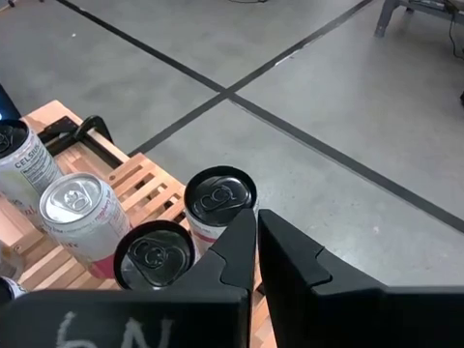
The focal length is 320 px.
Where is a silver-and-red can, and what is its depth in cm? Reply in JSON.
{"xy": [85, 217], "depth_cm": 26.3}
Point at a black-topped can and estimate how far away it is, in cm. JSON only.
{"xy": [220, 188], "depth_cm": 23.8}
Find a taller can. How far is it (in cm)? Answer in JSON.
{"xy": [6, 153], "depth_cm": 26.7}
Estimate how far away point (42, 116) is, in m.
0.782
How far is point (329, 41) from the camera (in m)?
2.555
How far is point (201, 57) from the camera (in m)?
2.451
